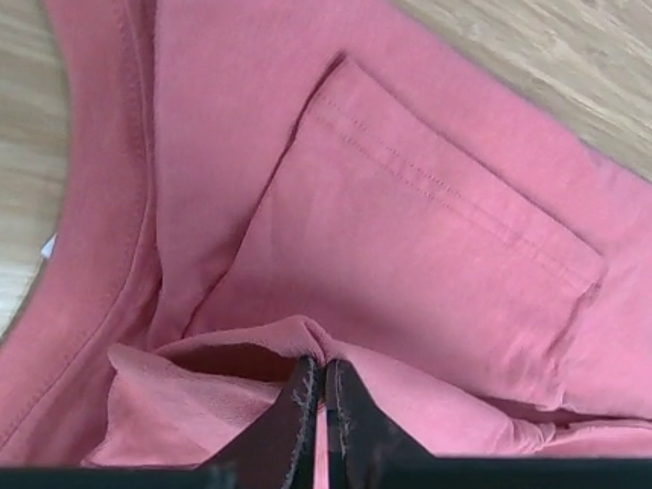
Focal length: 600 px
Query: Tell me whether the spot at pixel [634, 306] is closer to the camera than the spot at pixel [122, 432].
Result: no
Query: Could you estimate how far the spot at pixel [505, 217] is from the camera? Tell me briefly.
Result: Roughly 26.2 centimetres.
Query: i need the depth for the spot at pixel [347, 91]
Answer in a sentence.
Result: It's 20.6 centimetres away.
